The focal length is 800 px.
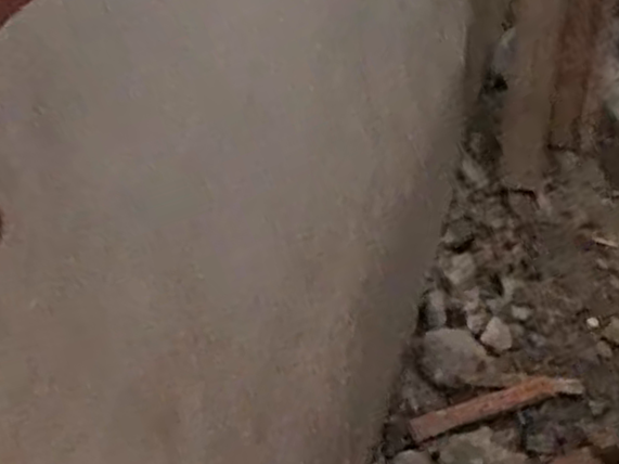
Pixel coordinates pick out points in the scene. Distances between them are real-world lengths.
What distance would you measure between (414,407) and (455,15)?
2.971 feet

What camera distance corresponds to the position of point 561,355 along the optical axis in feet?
5.343

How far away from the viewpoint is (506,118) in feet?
6.772

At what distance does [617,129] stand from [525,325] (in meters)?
0.725

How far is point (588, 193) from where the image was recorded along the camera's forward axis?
6.515ft

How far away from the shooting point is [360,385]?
1.551m

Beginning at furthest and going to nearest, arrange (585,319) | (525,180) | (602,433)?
(525,180), (585,319), (602,433)

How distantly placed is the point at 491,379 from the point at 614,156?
2.654 ft

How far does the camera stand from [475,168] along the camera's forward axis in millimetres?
2005

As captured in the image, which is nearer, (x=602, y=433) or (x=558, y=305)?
(x=602, y=433)

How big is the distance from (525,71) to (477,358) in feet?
2.789

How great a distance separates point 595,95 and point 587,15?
0.214 metres

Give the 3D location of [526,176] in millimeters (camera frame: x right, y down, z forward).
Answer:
(550, -142, 2008)

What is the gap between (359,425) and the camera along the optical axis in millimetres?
1503

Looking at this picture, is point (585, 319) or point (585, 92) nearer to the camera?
point (585, 319)

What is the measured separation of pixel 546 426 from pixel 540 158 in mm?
784

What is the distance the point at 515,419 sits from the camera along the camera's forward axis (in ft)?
4.971

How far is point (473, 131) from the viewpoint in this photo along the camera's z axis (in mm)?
2028

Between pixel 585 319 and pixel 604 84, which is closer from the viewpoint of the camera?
pixel 585 319

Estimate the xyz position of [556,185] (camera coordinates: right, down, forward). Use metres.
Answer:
(0.626, -0.117, 2.002)

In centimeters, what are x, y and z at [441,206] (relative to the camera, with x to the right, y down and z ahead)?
(32.1, -6.2, 192.3)

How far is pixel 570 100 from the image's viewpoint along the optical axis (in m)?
2.095

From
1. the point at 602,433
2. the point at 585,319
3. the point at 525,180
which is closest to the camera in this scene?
the point at 602,433
